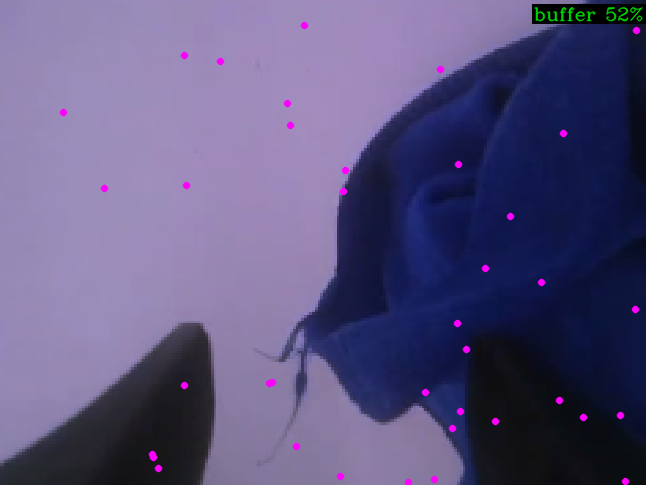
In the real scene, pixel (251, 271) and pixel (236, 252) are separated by 1.5 cm, point to point.
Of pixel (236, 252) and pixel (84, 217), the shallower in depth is pixel (236, 252).
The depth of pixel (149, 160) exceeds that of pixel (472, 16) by 15.6 cm.
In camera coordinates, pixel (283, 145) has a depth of 30.2 cm.
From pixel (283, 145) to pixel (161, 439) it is 22.3 cm.
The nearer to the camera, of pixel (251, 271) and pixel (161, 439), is pixel (161, 439).
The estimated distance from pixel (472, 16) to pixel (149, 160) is 22.2 cm.
